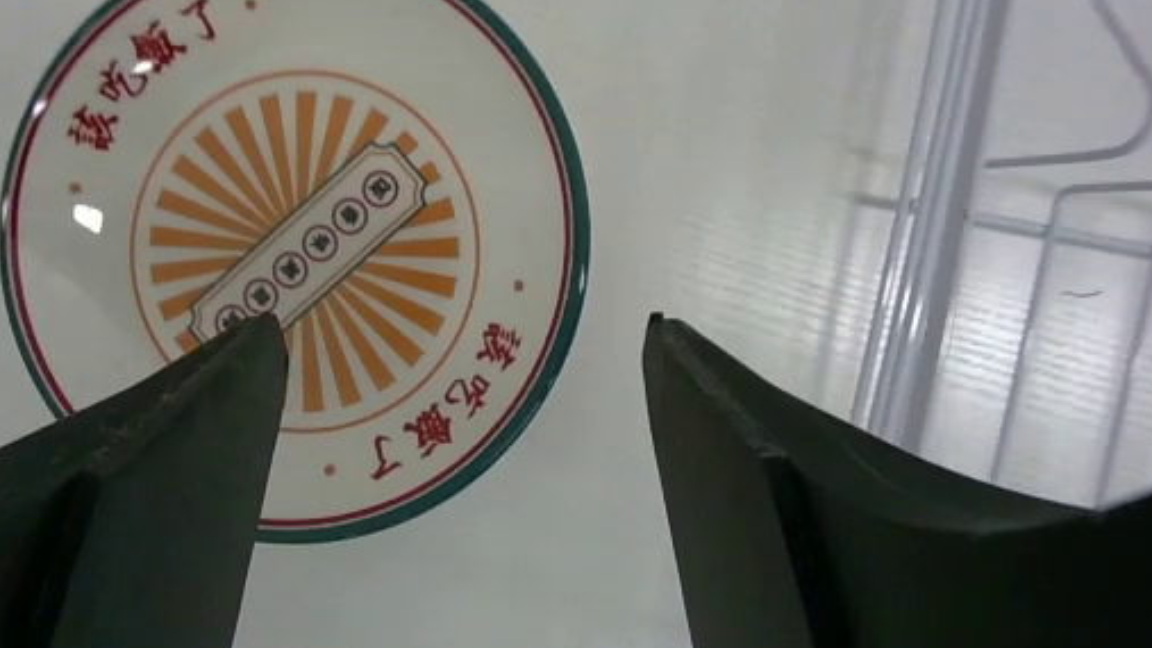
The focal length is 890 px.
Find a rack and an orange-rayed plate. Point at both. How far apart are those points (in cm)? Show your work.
Rack: pixel (969, 135), depth ≈ 28.7 cm
Orange-rayed plate: pixel (291, 228), depth ≈ 30.8 cm
Gap in the image plane ≈ 22.6 cm
Depth gap = 30.8 - 28.7 = 2.1 cm
Straight-line distance = √(gap in the image plane² + depth gap²) = √(22.6² + 2.1²) = 22.7 cm
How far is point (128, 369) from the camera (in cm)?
31.3
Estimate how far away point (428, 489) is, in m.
0.288
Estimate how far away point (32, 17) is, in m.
0.325
